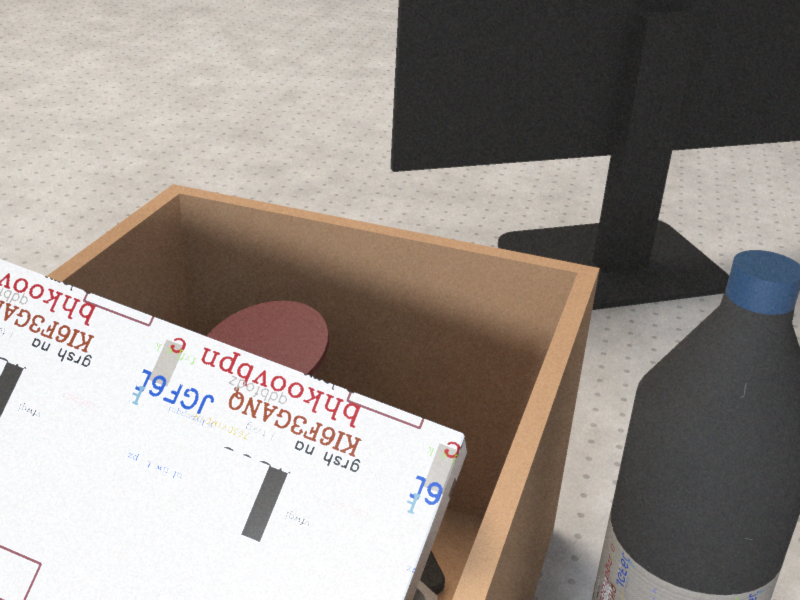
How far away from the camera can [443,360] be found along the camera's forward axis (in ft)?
2.20

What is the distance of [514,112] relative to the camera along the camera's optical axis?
0.95 m

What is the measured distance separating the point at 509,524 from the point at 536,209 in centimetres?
82.8

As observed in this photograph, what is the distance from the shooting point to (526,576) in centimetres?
56.2

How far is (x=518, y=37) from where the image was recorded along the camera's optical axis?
0.91 m

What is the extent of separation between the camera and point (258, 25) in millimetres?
1848

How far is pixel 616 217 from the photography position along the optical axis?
102.0 centimetres

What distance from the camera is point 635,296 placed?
1.01m

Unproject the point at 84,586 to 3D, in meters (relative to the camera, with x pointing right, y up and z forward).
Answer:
(-0.123, -0.112, 0.384)

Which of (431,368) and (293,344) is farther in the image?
(431,368)

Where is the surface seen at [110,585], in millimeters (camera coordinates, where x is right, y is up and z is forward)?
(-113, -111, 383)

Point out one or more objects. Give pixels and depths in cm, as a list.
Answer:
- monitor [598,105]: 97.6 cm

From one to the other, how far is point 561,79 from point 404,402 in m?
0.41

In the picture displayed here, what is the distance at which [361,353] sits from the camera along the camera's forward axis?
692mm

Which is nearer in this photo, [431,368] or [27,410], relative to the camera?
[27,410]

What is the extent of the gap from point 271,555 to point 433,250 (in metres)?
0.29

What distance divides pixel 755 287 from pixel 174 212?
1.321 feet

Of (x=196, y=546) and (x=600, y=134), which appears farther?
(x=600, y=134)
